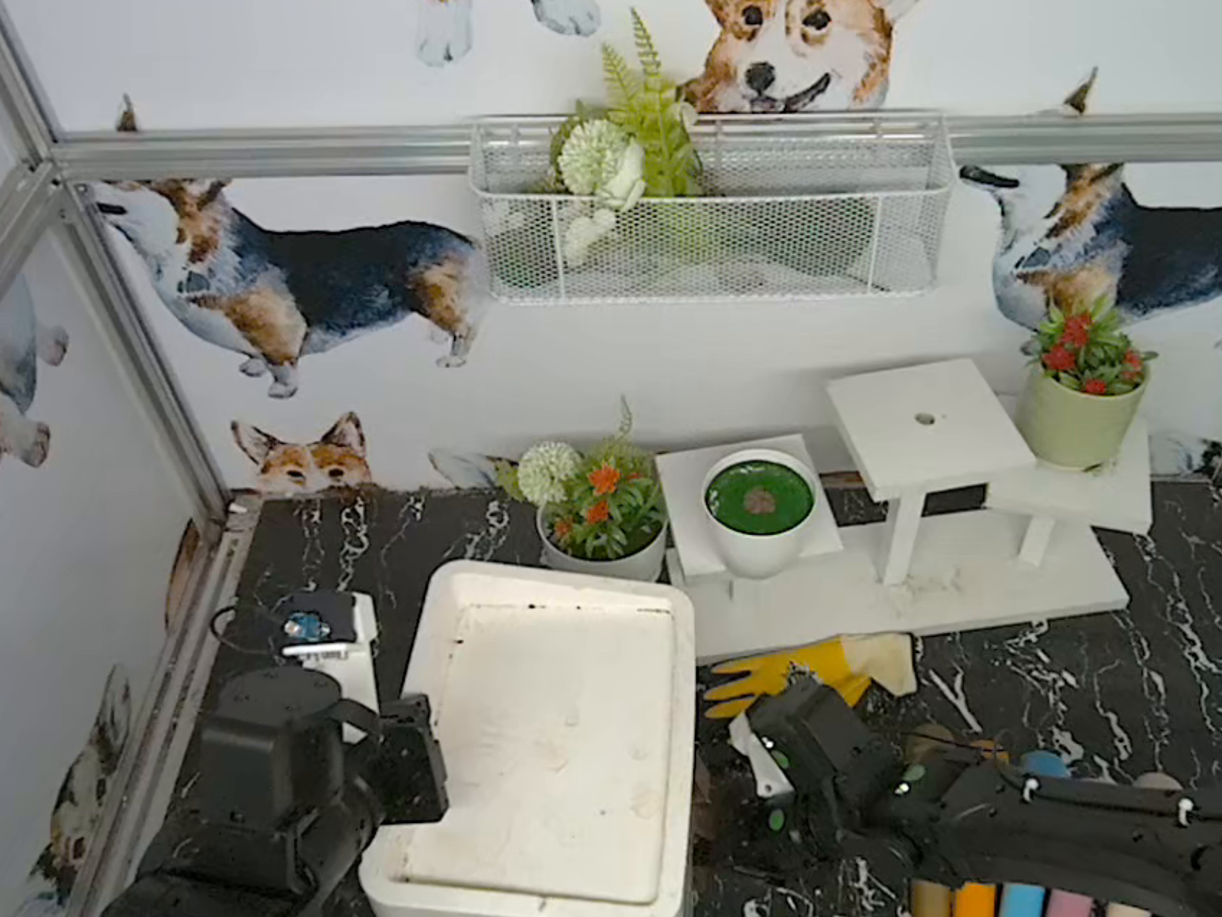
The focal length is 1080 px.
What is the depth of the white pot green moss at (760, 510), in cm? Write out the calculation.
Endpoints: (760, 443), (760, 578)
Real size ≈ 11.9 cm
Size in the image = 578 − 443 = 135 px
Depth = focal length × real size / size in the image = 1080 × 11.9 / 135 = 95.2 cm
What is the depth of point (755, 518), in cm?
90.1
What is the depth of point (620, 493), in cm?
98.5
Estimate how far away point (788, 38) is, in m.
0.90
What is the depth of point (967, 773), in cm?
66.5
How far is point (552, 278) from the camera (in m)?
0.91
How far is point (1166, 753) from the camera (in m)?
1.02
